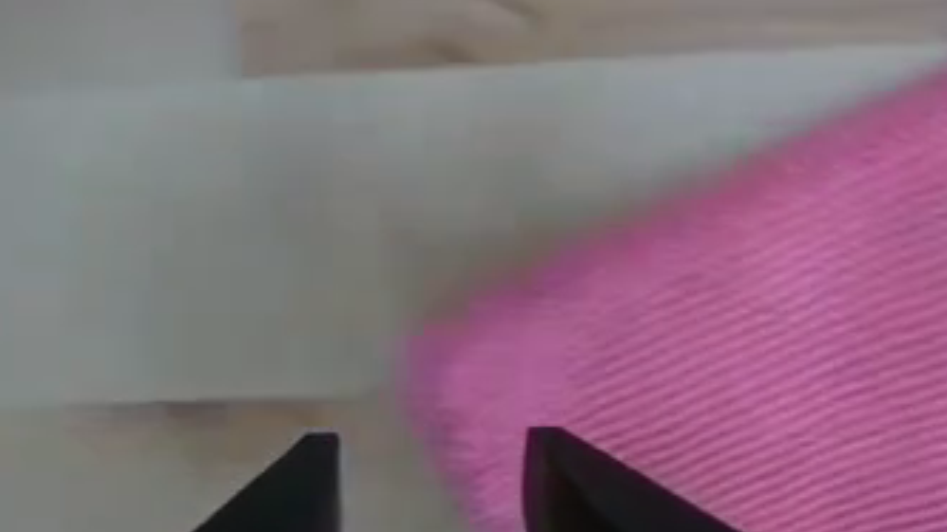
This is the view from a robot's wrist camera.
How should the TCP move, along its own three axes, to reach the pink cloth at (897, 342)? Use metres.
Roughly 0.064 m right, 0.009 m up and 0.018 m forward.
